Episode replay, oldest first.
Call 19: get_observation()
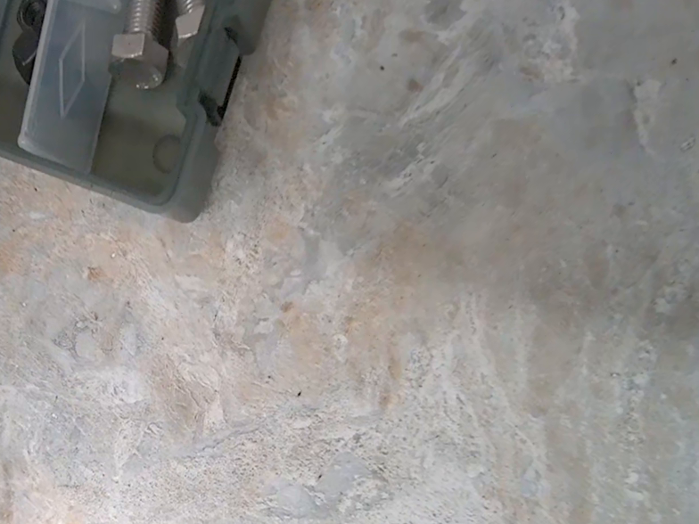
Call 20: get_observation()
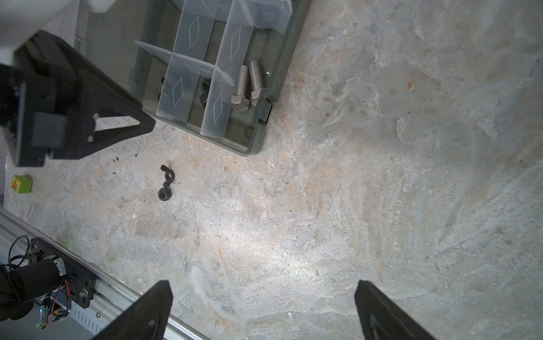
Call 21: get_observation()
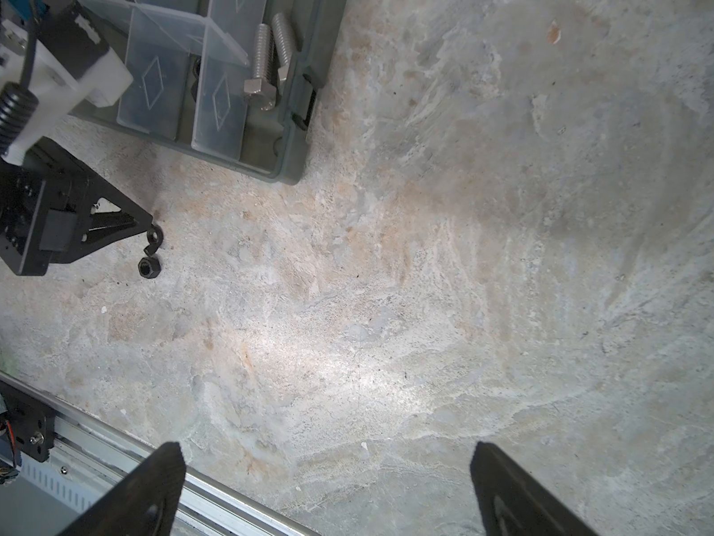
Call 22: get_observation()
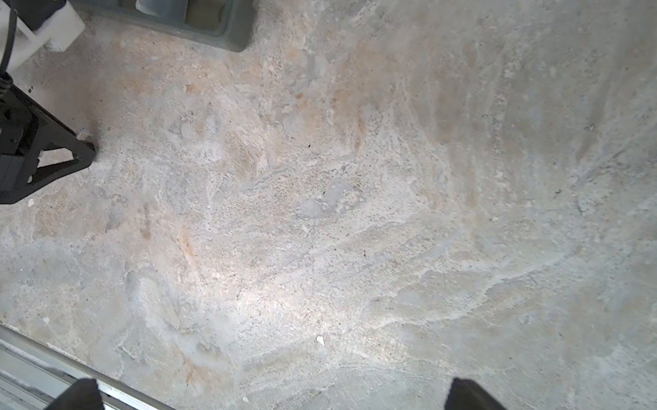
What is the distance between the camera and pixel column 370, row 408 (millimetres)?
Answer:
277 millimeters
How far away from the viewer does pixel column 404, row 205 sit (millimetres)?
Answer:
262 millimeters
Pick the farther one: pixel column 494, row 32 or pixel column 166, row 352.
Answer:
pixel column 166, row 352
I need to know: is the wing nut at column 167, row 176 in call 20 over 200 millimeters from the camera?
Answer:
yes
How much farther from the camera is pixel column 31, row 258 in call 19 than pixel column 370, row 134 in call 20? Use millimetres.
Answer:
50 millimeters
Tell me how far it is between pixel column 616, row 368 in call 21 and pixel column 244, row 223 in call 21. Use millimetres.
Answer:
294 millimeters
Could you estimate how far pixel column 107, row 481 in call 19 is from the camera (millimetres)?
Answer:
256 millimeters
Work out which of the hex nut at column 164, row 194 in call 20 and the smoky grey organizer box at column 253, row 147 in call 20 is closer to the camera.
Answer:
the smoky grey organizer box
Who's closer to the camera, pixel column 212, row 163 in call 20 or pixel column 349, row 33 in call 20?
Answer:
pixel column 349, row 33 in call 20
